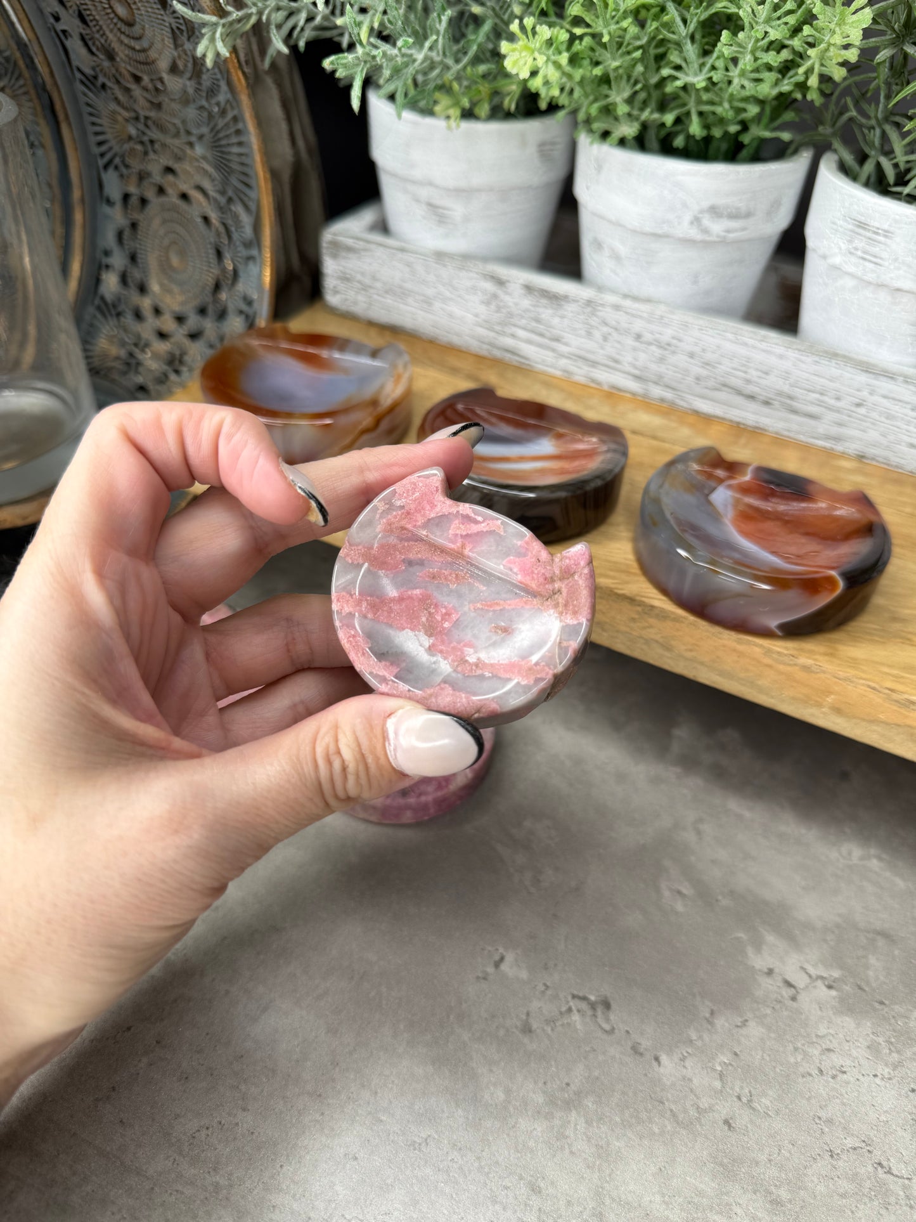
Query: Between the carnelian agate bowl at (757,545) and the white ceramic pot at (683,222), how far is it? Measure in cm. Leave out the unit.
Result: 12.9
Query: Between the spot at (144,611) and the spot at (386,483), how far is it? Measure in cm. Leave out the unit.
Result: 8.3
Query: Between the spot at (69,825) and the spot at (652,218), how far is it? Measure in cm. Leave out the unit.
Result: 28.8
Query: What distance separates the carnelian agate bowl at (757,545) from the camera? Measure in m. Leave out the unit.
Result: 0.385
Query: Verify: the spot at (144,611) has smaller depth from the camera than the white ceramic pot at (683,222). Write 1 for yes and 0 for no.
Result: 1
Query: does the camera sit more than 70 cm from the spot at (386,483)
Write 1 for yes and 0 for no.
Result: 0
